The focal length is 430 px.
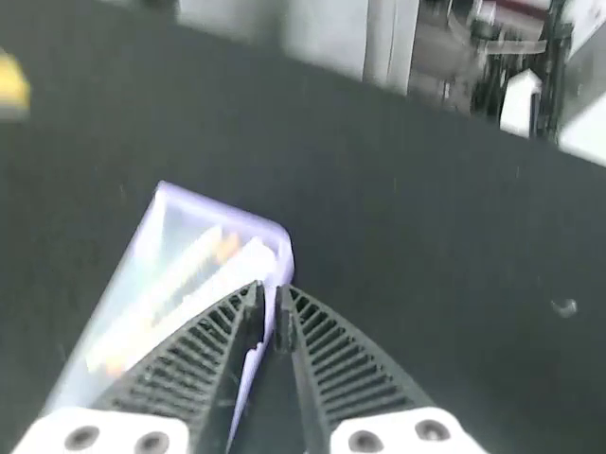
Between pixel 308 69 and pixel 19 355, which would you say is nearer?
pixel 19 355

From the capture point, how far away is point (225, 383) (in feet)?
0.312

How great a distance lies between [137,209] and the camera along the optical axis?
37.0cm

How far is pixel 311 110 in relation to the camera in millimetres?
422

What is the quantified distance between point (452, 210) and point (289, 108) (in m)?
0.184

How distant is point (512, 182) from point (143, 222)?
34.0 cm

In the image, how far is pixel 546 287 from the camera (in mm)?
371

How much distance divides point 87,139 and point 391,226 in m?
0.287

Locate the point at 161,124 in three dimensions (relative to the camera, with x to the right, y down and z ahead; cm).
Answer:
(-13.9, -9.7, 40.2)

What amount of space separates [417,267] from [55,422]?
1.072 ft

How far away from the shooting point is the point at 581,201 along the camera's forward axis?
15.92 inches

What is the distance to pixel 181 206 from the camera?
0.374 meters

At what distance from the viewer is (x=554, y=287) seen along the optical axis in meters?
0.372

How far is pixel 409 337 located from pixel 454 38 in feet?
4.153

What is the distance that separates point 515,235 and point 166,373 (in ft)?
1.206

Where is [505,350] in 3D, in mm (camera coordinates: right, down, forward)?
(159, 100, 350)

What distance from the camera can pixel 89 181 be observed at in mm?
376

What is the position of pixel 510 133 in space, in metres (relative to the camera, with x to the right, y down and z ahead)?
(0.200, -0.093, 0.428)

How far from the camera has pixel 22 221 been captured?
0.358m
